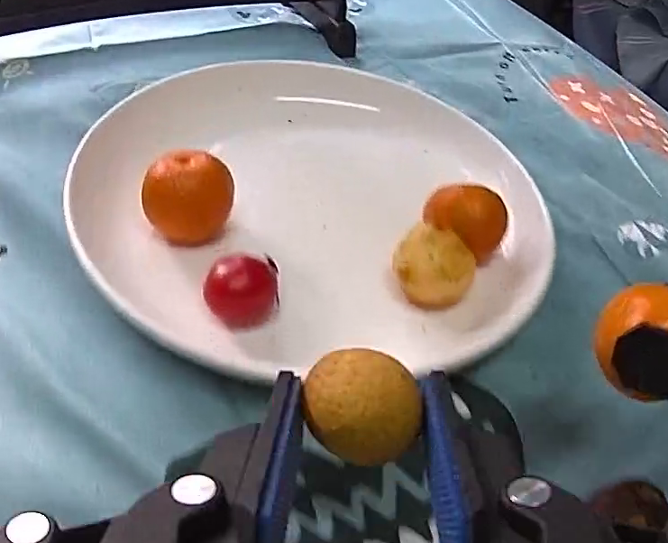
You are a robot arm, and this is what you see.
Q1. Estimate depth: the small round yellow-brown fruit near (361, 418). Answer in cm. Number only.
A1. 10.9

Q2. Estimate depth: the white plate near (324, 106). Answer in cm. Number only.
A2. 36.9

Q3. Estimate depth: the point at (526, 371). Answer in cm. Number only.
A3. 25.2

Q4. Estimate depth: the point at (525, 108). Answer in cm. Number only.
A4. 42.0

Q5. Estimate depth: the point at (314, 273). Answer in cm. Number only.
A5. 27.2

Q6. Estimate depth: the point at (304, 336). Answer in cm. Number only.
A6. 24.2

